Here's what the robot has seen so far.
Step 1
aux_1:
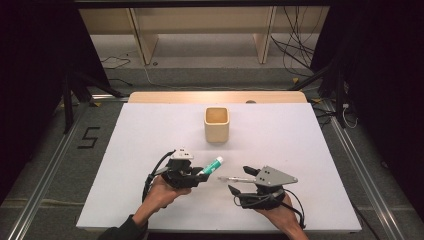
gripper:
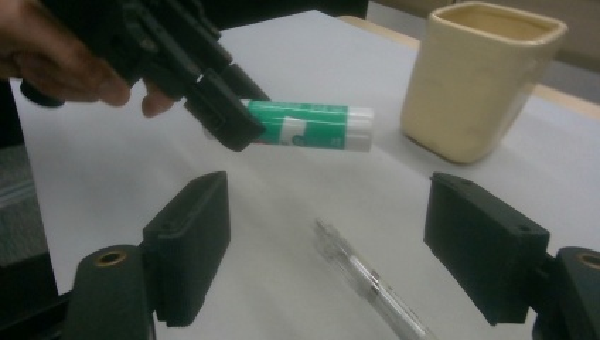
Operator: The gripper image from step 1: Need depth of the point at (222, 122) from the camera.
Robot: 6.4 in.
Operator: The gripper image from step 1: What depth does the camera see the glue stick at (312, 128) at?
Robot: 6.5 in.
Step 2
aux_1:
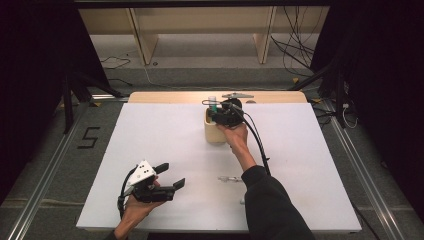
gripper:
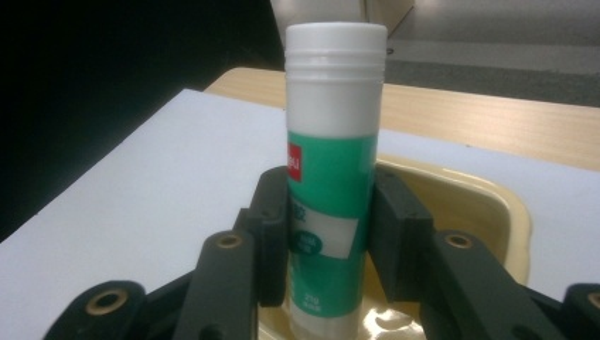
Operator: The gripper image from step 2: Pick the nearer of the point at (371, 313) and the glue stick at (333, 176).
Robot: The glue stick at (333, 176).
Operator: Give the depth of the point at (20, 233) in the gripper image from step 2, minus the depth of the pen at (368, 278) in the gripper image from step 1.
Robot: 5.8 in.
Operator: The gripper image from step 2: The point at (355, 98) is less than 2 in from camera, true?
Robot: No.
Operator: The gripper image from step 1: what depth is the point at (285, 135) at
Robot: 6.6 in.
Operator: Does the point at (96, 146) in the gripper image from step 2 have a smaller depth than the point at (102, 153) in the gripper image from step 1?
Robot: No.
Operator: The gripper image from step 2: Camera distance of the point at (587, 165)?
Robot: 9.5 in.
